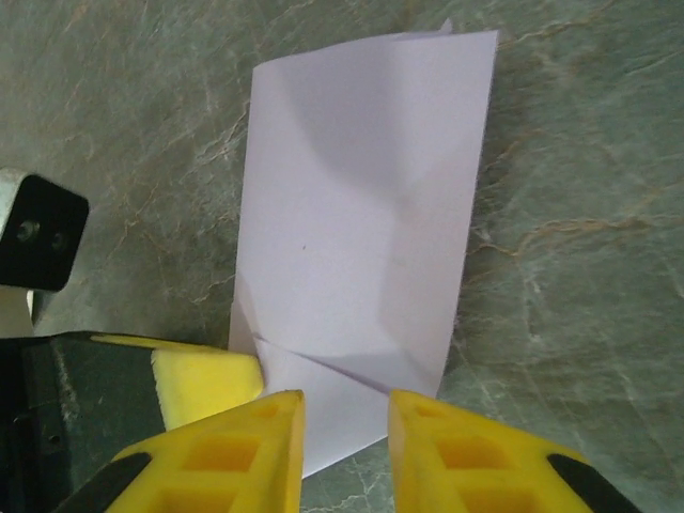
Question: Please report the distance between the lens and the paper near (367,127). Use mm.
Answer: 137 mm

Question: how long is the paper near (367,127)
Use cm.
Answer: 14.2 cm

